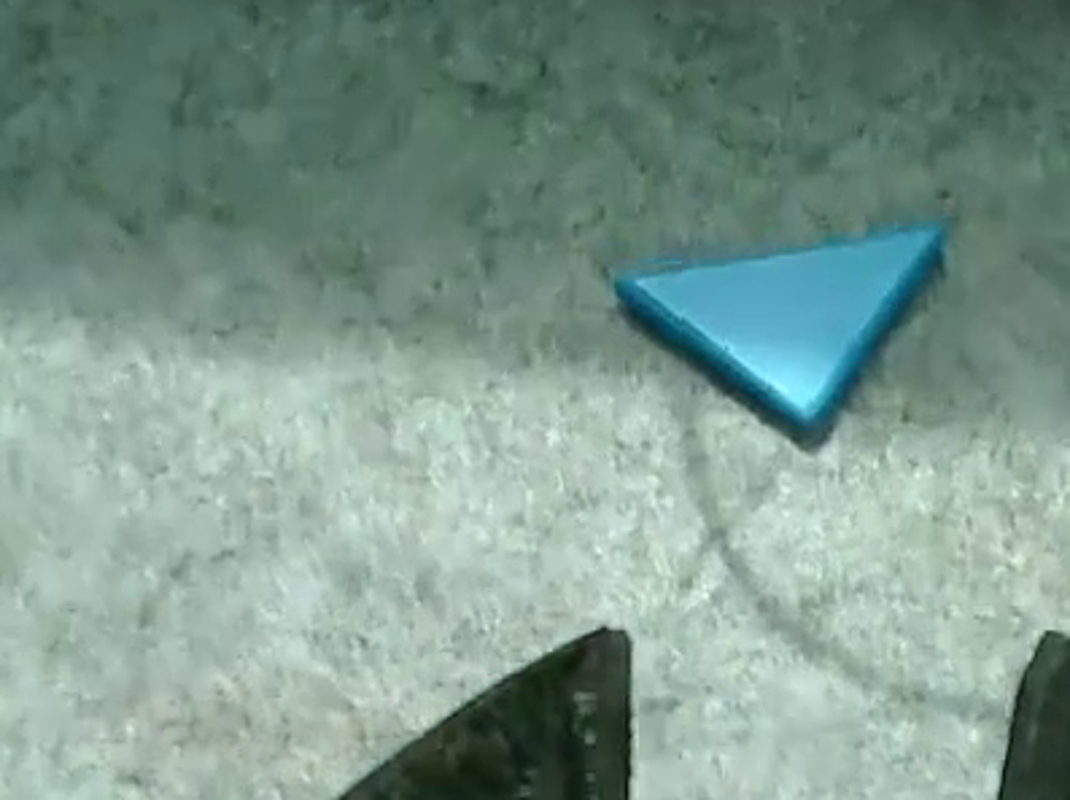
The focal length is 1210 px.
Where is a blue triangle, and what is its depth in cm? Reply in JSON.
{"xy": [785, 327], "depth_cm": 17.1}
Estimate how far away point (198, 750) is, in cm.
17.2
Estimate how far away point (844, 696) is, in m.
0.17
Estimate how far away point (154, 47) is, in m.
0.20
